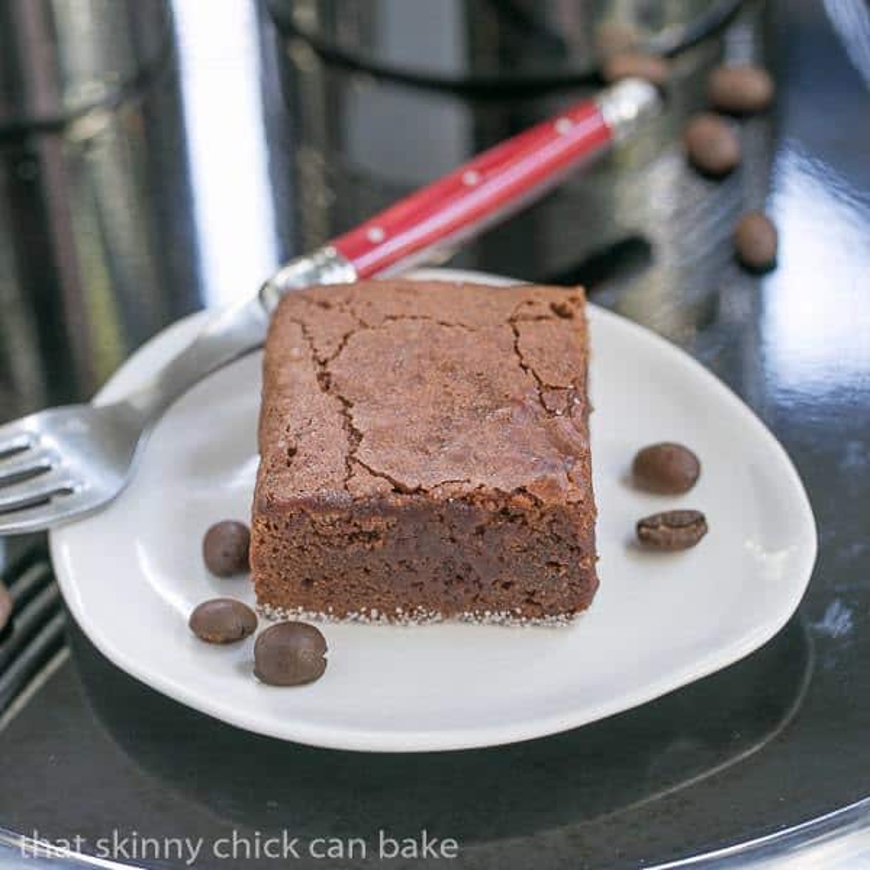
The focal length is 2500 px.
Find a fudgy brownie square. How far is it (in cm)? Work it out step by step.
Location: (425, 456)
Edges: (370, 621), (483, 287)
Apparent span = √((483 − 370)² + (621 − 287)²) = 353 px
Real span ≈ 5.7 cm
Depth = focal length × real span / apparent span = 2500 × 5.7 / 353 = 40.4 cm
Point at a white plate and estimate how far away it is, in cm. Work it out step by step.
Location: (457, 664)
Edges: (63, 589), (811, 548)
Apparent span = √((811 − 63)² + (589 − 548)²) = 749 px
Real span ≈ 12.3 cm
Depth = focal length × real span / apparent span = 2500 × 12.3 / 749 = 41.1 cm
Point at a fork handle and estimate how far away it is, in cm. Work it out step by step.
Location: (418, 226)
Edges: (126, 400), (653, 87)
Apparent span = √((653 − 126)² + (400 − 87)²) = 613 px
Real span ≈ 11.7 cm
Depth = focal length × real span / apparent span = 2500 × 11.7 / 613 = 47.7 cm
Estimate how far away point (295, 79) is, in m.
0.551
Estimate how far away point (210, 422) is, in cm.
44.8
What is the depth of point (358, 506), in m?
0.395
